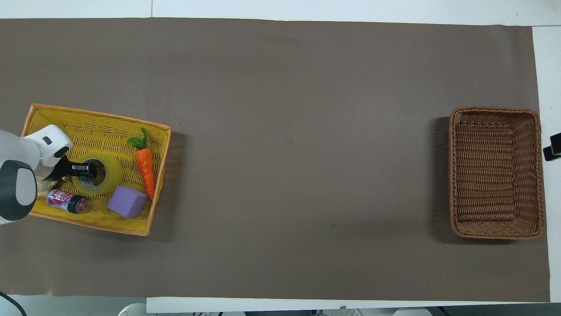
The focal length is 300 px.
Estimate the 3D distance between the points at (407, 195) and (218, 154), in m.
0.543
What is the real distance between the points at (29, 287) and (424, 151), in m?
1.151
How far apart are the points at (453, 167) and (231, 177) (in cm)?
60.6
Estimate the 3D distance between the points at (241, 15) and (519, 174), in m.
0.905
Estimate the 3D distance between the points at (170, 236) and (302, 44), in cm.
66.4
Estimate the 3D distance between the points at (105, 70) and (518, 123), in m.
1.189
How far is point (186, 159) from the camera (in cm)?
84.8
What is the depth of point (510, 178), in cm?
83.6
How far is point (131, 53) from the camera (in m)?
0.879
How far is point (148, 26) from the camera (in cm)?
88.0
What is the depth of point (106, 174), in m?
0.805
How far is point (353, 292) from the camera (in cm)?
81.9
